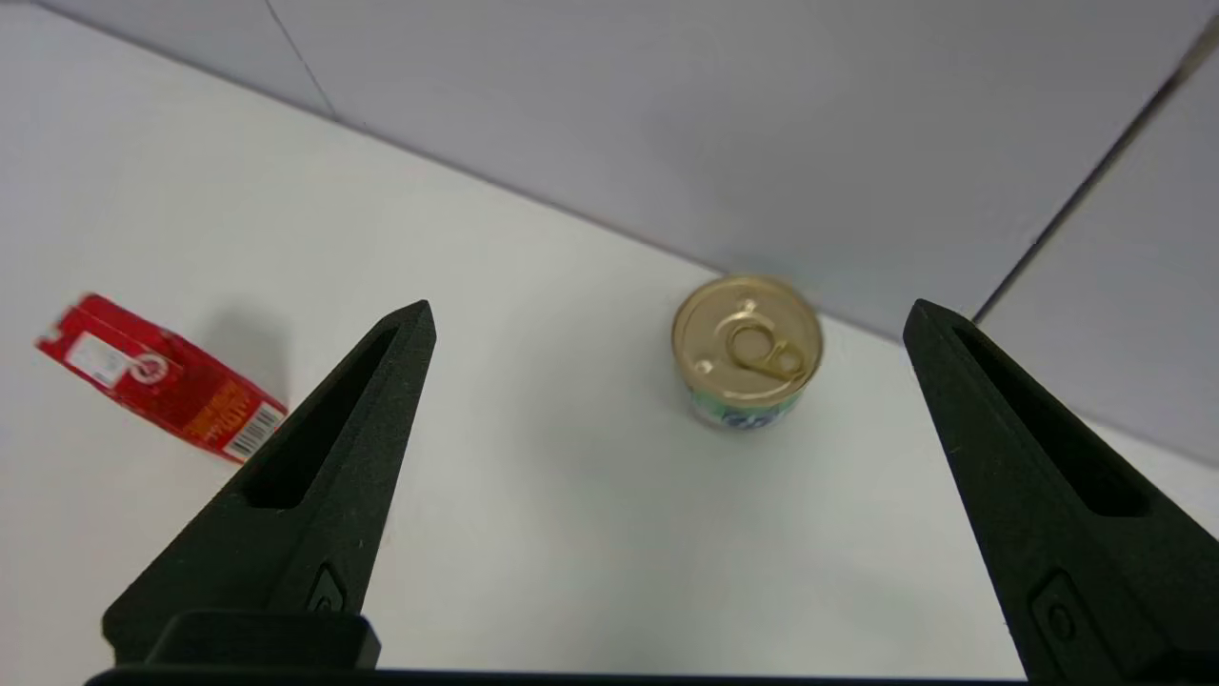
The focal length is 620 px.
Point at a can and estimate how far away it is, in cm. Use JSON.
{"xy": [747, 330], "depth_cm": 27.6}
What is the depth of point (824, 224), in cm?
26.7
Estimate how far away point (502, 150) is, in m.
0.35
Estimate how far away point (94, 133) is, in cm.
43.0
